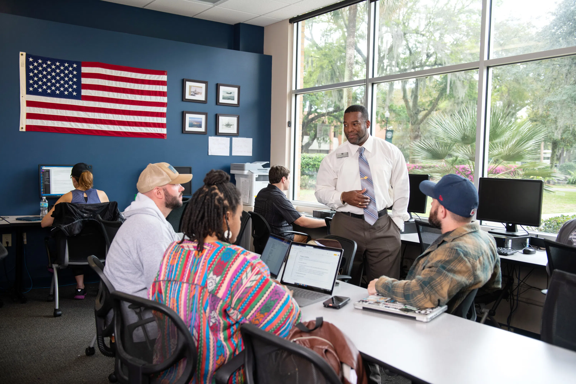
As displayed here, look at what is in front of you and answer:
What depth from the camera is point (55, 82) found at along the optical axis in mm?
4648

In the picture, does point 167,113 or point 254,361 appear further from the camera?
point 167,113

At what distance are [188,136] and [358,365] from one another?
4.64 metres

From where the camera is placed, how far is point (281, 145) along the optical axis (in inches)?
240

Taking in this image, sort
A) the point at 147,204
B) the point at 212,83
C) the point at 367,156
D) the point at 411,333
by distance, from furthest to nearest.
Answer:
the point at 212,83
the point at 367,156
the point at 147,204
the point at 411,333

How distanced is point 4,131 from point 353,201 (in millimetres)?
3719

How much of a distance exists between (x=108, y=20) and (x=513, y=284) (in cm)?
523

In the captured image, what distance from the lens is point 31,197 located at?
4.59 meters

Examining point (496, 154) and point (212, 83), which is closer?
point (496, 154)

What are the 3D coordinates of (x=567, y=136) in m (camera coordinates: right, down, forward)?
(2.21, -0.44, 3.40)

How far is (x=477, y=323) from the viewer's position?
1.76 meters

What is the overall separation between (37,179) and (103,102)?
1.11 metres

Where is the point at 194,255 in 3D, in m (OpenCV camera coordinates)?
(-0.32, 0.22, 1.47)

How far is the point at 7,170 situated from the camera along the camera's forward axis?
14.6ft

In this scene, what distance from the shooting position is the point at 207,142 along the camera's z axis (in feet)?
18.8

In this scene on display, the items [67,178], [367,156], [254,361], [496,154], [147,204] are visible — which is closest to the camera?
[254,361]

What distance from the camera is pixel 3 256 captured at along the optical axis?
2.62 meters

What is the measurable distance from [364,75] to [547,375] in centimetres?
415

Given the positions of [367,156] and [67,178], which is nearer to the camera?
[367,156]

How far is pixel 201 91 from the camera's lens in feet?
18.4

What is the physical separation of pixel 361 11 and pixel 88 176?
3519mm

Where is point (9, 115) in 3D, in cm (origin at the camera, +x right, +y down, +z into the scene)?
(-287, -79, 444)

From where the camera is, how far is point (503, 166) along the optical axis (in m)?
3.80
